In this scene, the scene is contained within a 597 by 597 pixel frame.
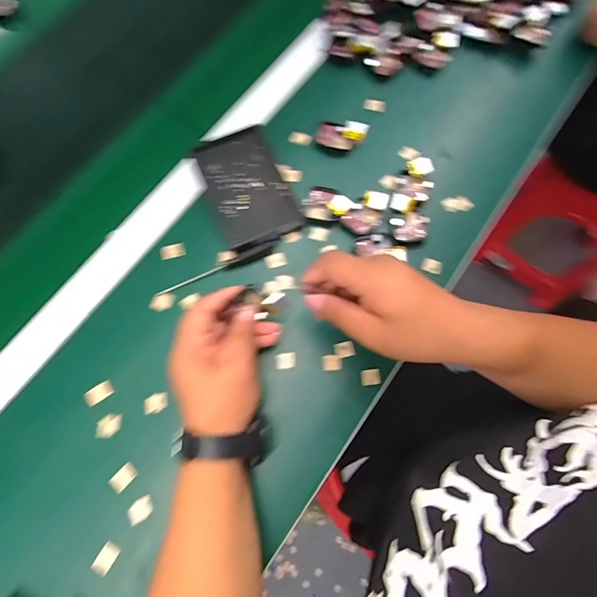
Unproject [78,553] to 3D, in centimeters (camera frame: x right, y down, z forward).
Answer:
(-20.6, 23.9, 34.2)

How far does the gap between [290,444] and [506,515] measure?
7.88 inches

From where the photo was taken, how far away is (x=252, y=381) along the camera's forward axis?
0.320m

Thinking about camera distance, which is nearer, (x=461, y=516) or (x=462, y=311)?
(x=461, y=516)

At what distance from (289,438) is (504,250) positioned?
0.934 m

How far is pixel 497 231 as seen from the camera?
1.038 m

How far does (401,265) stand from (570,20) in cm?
46.1

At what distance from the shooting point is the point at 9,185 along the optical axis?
2.370ft

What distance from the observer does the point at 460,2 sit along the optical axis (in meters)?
0.490

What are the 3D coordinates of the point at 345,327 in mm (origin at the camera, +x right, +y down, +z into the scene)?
(39, 24, 302)

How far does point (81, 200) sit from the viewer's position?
29.31 inches

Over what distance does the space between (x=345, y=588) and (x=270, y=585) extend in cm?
19.2

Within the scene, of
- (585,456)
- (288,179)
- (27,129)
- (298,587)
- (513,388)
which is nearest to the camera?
(585,456)

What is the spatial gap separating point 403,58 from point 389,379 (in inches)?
16.08

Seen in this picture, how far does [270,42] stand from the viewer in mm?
843

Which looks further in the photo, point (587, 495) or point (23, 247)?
point (23, 247)

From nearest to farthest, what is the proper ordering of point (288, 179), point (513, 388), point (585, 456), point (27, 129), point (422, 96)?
1. point (585, 456)
2. point (513, 388)
3. point (288, 179)
4. point (422, 96)
5. point (27, 129)

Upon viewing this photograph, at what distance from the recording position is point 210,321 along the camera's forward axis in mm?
319

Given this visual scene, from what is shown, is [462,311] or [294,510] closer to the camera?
[462,311]

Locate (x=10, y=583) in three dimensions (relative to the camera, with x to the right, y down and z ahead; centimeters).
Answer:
(-25.7, 25.4, 32.6)

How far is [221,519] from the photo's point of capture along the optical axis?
297 millimetres

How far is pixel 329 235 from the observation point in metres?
0.414

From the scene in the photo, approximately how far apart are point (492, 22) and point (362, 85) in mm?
197
